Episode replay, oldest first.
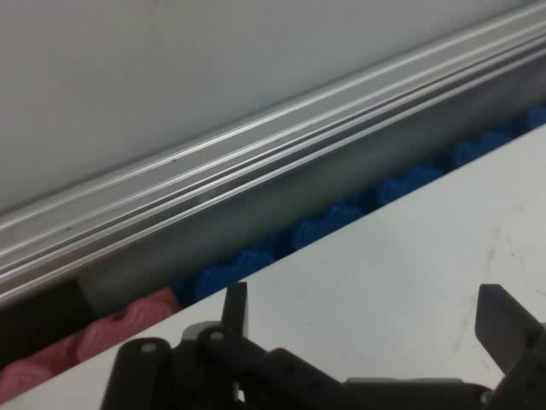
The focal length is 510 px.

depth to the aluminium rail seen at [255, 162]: 51.6 cm.
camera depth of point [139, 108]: 45.2 cm.
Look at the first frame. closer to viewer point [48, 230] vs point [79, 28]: Point [79, 28].
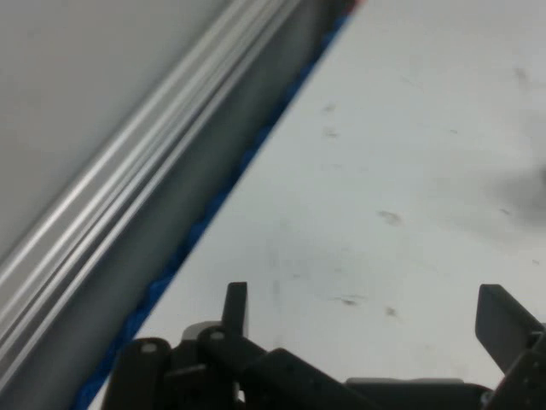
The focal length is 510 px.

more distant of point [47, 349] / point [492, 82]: Point [492, 82].
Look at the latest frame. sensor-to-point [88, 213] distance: 46.9 cm.
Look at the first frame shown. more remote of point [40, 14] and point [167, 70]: Point [167, 70].
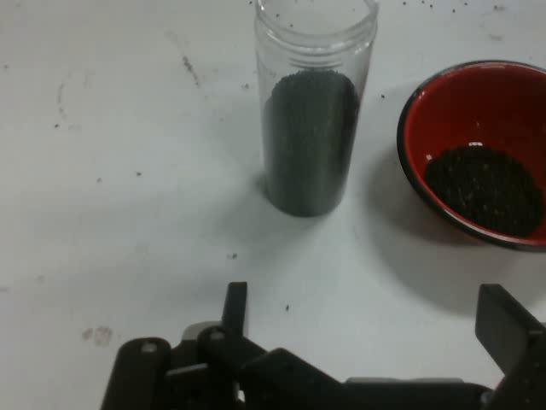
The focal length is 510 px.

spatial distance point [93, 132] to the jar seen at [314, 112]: 23.0 cm.
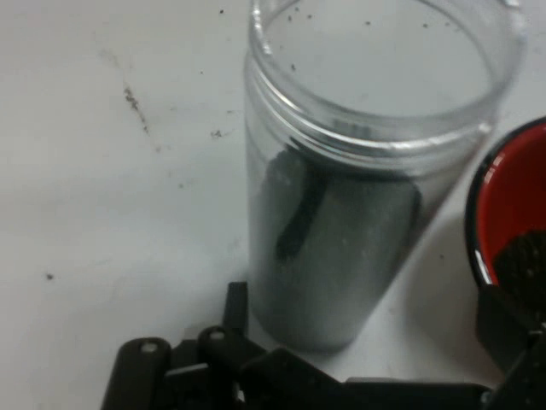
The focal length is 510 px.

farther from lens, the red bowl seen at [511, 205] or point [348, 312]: The red bowl seen at [511, 205].
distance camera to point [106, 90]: 33.1 cm.
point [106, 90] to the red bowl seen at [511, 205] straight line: 24.8 cm.
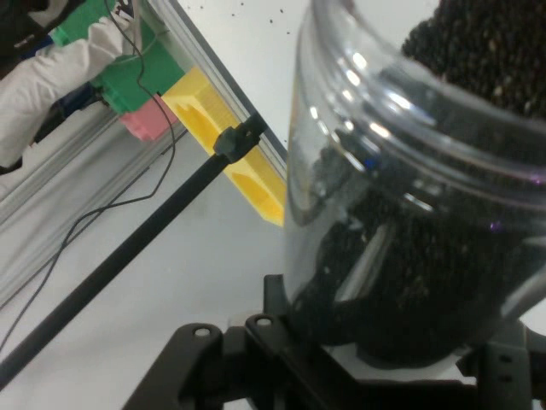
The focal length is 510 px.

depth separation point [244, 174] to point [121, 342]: 44.9 cm.
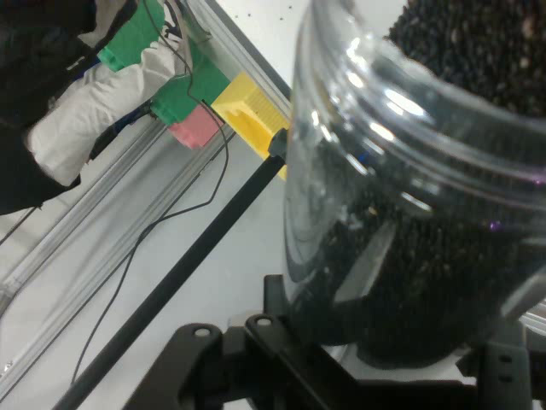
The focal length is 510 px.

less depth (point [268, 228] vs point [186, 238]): Point [268, 228].
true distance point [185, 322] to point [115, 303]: 53.4 cm.
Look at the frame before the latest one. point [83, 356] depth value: 131.4 cm.
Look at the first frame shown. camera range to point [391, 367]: 40.8 cm.
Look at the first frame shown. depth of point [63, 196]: 46.0 cm.
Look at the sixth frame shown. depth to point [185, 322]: 137.3 cm.
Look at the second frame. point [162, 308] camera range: 45.6 cm.
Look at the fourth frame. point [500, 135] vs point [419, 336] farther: Point [500, 135].
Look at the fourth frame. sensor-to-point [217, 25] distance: 36.3 cm.
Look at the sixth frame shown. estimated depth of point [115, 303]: 180.4 cm.
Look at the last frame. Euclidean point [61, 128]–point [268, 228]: 86.8 cm.
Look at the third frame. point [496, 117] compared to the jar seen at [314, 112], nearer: The jar seen at [314, 112].
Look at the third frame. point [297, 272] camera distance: 37.2 cm.
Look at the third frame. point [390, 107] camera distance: 44.5 cm.
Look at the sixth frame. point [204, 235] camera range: 57.3 cm.
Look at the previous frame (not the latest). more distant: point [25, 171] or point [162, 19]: Point [25, 171].
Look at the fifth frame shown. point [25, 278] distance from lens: 193.9 cm.
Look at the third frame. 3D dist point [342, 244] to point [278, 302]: 6.4 cm.
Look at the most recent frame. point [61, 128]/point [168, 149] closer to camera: Point [61, 128].
